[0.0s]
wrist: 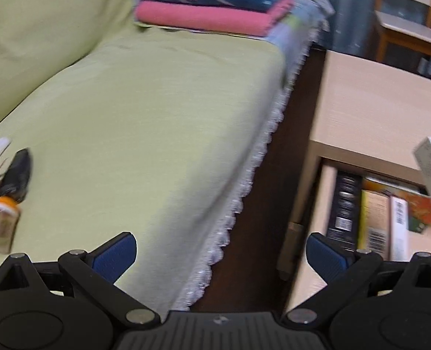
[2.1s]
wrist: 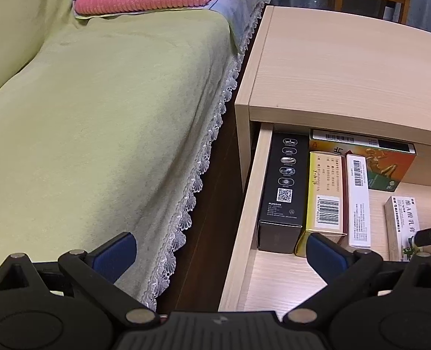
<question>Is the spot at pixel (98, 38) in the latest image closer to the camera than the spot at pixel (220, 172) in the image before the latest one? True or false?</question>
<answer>False.</answer>
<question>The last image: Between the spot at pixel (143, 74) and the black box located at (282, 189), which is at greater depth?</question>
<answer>spot at pixel (143, 74)</answer>
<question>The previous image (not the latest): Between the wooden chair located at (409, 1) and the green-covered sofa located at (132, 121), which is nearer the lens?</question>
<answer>green-covered sofa</answer>
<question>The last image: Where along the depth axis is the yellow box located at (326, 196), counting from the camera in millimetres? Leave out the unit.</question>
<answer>280</answer>
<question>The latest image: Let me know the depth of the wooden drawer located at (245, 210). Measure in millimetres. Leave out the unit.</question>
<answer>272</answer>
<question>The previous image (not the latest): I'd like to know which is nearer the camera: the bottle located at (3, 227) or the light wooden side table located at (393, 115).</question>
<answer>bottle</answer>
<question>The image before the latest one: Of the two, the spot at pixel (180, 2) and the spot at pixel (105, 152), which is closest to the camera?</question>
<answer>spot at pixel (105, 152)</answer>
